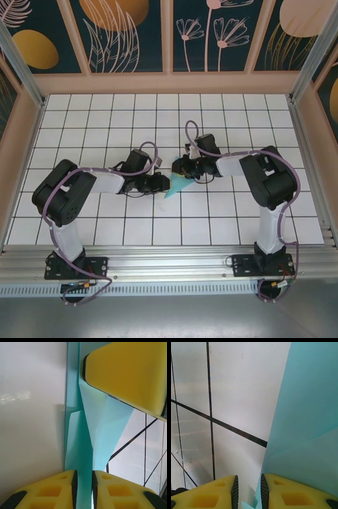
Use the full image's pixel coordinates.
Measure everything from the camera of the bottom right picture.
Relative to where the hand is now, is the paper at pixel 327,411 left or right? right
